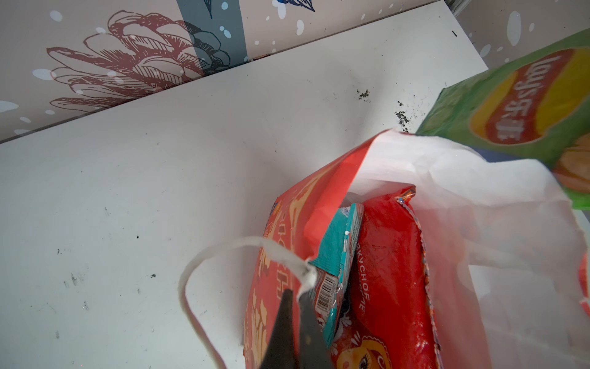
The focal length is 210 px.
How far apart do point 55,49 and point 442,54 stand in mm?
685

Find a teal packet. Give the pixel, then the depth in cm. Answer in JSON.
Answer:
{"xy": [338, 243], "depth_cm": 22.7}

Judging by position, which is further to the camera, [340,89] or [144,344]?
[340,89]

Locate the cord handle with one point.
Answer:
(223, 249)

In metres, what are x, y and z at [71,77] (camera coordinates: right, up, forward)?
(-0.310, 0.133, 0.289)

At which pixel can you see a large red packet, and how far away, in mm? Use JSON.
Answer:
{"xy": [389, 271], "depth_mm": 192}

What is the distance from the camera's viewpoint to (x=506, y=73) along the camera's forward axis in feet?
0.591

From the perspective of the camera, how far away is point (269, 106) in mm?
380

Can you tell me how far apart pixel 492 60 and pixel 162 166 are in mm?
791

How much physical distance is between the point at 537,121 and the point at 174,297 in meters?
0.411

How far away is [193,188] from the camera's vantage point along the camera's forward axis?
32.9 cm

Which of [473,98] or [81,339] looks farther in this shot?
[81,339]

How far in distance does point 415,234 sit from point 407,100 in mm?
349

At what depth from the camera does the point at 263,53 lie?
41.2cm

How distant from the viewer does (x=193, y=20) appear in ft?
0.995

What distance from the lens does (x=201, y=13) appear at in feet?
0.986

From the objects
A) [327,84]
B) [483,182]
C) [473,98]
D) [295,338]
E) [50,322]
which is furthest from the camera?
[327,84]

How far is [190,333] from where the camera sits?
11.32 inches

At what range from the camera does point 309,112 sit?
39.1 centimetres

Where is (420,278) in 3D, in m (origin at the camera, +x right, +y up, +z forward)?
(0.103, -0.075, 0.168)
